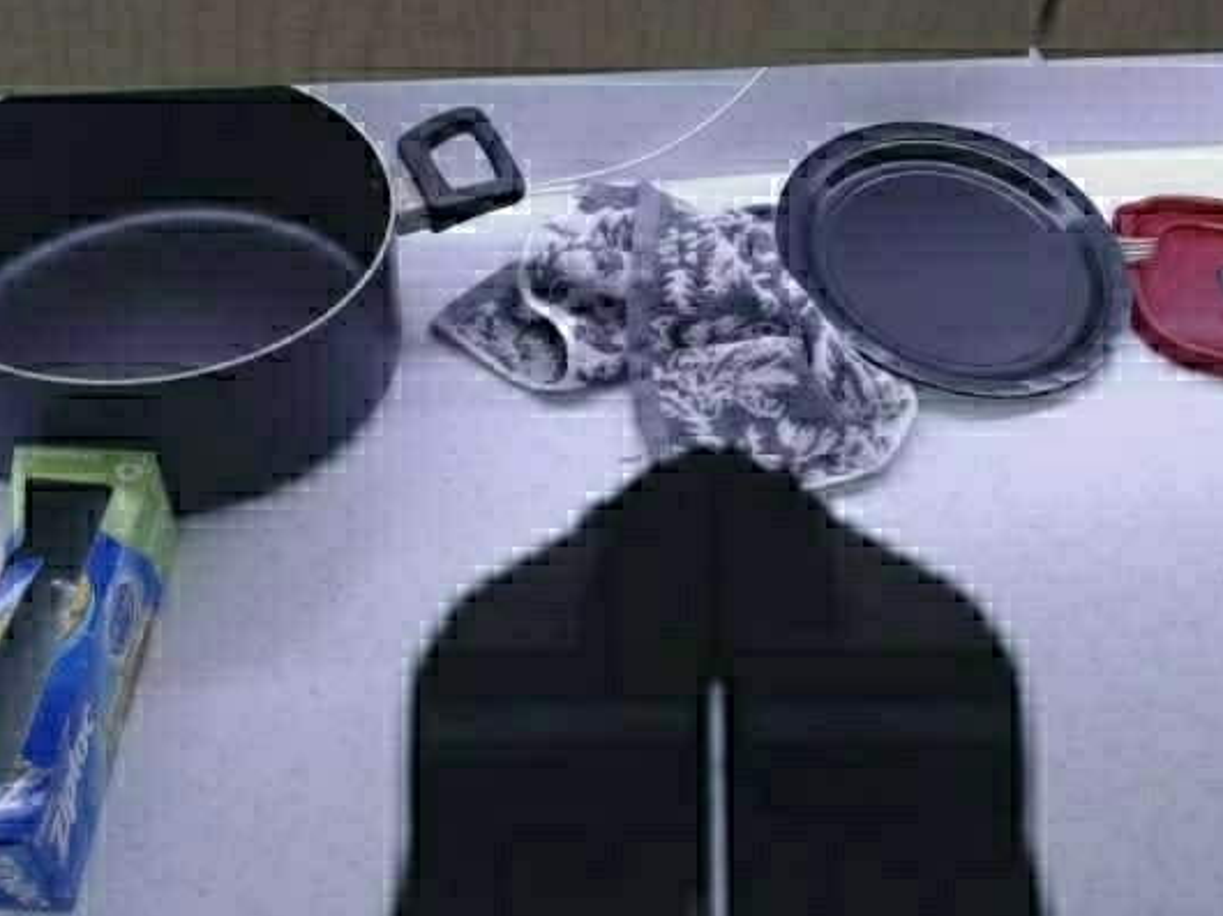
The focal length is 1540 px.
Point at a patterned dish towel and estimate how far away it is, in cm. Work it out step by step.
Pixel: (644, 289)
Edges: (535, 236), (900, 439)
Size in pixels = sqrt((900 - 535)^2 + (439 - 236)^2) = 418 px
Actual size: about 22.2 cm
Distance = focal length * actual size / size in pixels = 1540 * 22.2 / 418 = 81.8 cm
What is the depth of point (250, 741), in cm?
65.8
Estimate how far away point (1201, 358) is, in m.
0.883
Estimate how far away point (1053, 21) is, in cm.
50.8
